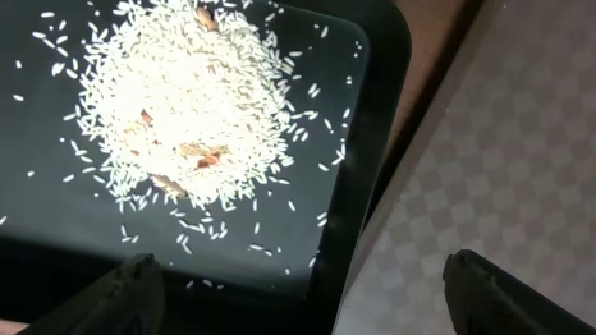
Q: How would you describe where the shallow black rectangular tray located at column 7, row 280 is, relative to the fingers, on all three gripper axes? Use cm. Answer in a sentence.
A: The move that takes the tool tip to the shallow black rectangular tray located at column 7, row 280, in its own frame, is 15.7 cm left, 9.8 cm down and 9.0 cm forward.
